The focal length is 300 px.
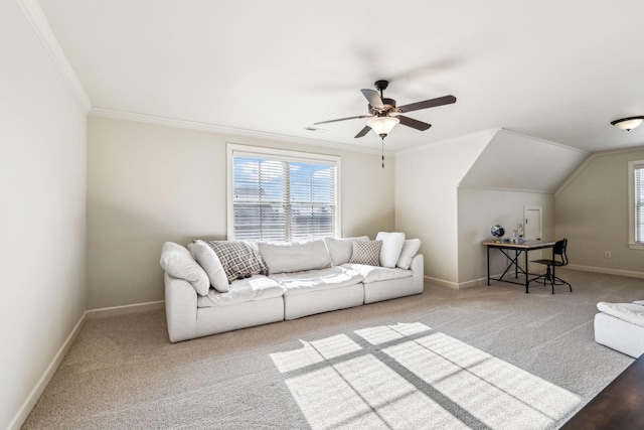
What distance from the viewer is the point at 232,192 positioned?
4.27 metres

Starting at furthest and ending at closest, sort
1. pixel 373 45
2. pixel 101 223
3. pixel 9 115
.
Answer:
pixel 101 223 → pixel 373 45 → pixel 9 115

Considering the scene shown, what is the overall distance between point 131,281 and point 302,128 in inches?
117

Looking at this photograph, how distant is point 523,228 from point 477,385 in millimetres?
4825

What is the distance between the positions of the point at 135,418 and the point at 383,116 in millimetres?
2881

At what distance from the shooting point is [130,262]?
364 centimetres

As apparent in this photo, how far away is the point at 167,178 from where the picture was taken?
3836 mm

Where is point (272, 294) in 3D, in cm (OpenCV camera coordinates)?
(-56, 89, 330)

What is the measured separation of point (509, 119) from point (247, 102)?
3278 mm

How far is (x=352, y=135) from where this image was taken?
4.54m

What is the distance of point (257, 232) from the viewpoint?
178 inches

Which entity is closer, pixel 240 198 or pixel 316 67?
pixel 316 67

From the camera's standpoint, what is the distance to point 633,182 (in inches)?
217

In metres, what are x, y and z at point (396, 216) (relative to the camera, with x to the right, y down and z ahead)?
(1.49, 0.02, 5.86)

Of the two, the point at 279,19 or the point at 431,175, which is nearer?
the point at 279,19

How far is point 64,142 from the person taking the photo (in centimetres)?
258

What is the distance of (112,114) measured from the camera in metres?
3.49

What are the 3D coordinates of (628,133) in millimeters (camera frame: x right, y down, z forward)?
(4648, -1236, 4480)

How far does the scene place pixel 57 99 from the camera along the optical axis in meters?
2.38

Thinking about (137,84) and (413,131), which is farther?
(413,131)

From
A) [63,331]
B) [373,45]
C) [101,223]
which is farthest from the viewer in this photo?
[101,223]

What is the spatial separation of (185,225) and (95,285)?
1.19 meters

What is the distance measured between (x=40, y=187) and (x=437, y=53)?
9.89 ft
